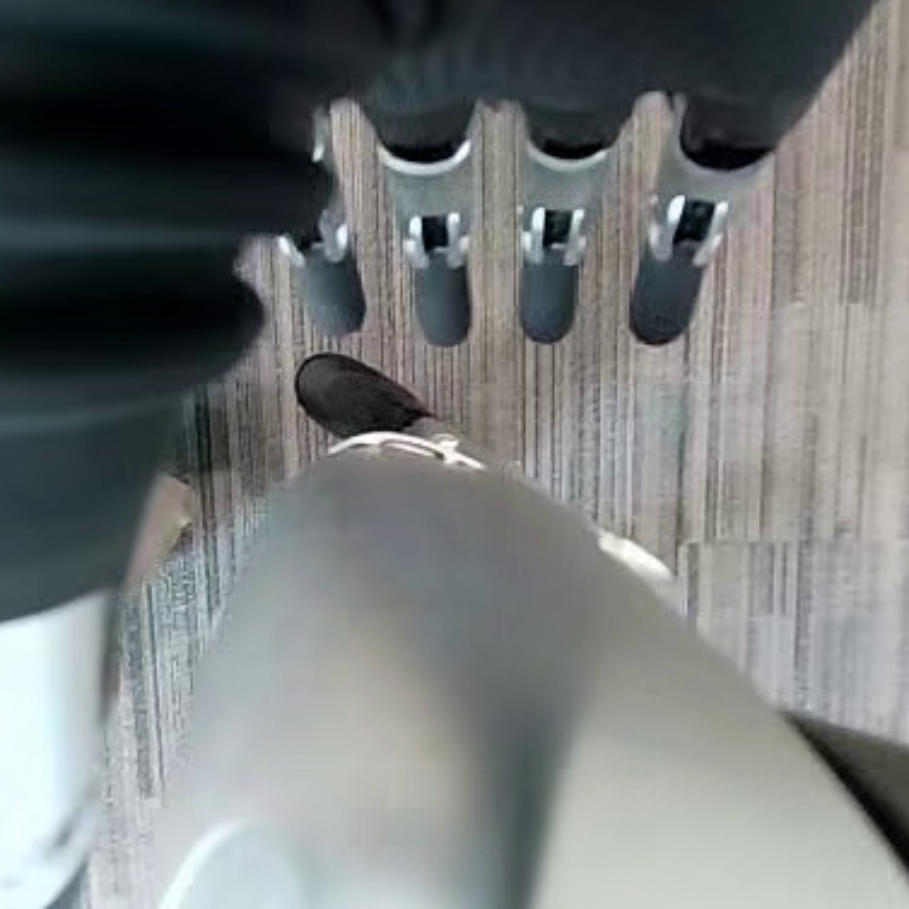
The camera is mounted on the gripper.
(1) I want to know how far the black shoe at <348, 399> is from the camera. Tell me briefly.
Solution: The black shoe at <348, 399> appears at a camera distance of 58.3 cm.
